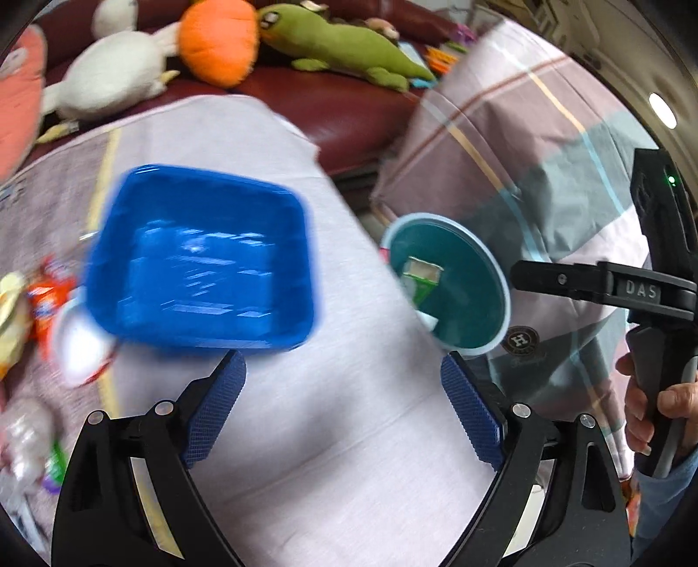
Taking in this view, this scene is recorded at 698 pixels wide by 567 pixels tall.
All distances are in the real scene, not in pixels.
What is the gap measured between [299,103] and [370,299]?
546mm

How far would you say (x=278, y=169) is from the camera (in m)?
0.276

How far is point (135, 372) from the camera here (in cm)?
14.4

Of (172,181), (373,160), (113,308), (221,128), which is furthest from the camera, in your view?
(373,160)

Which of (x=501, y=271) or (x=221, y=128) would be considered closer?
(x=221, y=128)

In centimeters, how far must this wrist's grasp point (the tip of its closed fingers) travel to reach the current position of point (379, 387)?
8.1

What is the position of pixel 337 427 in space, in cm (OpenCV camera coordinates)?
(-0.2, 10.1, 16.9)

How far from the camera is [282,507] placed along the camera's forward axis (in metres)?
0.129

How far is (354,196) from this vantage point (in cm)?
71.3

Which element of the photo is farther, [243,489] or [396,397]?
[396,397]

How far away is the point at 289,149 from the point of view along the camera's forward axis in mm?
301

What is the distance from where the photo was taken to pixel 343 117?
21.09 inches

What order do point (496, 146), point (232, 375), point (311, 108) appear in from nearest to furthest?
point (232, 375), point (496, 146), point (311, 108)

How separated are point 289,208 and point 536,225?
37.4cm

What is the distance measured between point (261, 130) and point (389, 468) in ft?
1.307

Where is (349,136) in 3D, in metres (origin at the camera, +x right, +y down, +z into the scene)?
(0.018, -0.325, 0.531)

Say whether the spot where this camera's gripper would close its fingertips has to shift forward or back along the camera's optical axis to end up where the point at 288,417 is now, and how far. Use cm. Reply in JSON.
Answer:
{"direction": "forward", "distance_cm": 3.4}

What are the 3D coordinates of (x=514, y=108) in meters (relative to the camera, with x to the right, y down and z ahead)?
(0.273, -0.277, 0.290)

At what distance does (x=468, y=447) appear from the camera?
18.2cm

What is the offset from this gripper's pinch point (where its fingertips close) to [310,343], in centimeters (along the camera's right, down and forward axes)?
(-2.3, 1.0, 6.5)

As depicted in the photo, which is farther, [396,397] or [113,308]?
[396,397]

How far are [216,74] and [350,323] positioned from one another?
28.51 inches

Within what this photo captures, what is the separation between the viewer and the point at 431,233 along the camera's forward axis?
0.438 meters

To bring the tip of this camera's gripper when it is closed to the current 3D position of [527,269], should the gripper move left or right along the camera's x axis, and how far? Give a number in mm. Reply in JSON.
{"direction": "right", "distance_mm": 111}

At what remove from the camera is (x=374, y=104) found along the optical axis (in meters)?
0.591

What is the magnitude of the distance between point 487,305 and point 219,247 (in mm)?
411

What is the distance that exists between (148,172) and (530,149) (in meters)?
0.468
